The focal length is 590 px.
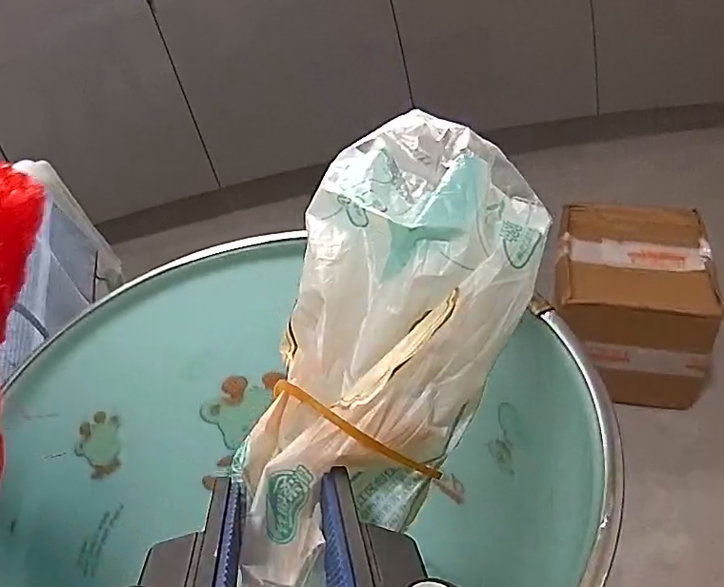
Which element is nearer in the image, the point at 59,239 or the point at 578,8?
the point at 59,239

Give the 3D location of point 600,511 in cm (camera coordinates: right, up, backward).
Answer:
(6.1, -5.2, -13.0)

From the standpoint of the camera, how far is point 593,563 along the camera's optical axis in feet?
0.393

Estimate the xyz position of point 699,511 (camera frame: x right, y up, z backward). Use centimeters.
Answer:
(42.9, -25.3, -60.5)

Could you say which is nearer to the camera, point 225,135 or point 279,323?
point 279,323

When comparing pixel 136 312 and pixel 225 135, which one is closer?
pixel 136 312

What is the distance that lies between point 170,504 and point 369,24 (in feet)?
3.246

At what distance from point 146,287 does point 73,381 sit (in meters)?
0.052

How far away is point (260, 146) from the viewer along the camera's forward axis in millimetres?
1178

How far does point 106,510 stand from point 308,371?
185 mm

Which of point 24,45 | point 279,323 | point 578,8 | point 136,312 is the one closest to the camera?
point 136,312

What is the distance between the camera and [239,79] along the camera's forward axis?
1079 millimetres

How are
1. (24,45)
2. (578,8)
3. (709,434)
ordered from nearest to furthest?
(709,434), (24,45), (578,8)

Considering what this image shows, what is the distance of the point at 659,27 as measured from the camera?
3.494 ft

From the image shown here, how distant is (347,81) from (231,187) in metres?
0.341

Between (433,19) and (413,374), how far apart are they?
1085 mm

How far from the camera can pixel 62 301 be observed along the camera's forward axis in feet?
1.163

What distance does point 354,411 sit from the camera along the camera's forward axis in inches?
4.30

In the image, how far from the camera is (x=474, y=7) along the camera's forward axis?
3.383ft

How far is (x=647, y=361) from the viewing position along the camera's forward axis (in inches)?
26.88

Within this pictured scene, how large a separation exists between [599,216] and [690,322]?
0.211 metres

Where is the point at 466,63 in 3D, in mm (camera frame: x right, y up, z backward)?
(219, 460, -1106)

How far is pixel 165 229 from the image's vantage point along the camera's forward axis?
1.269 meters
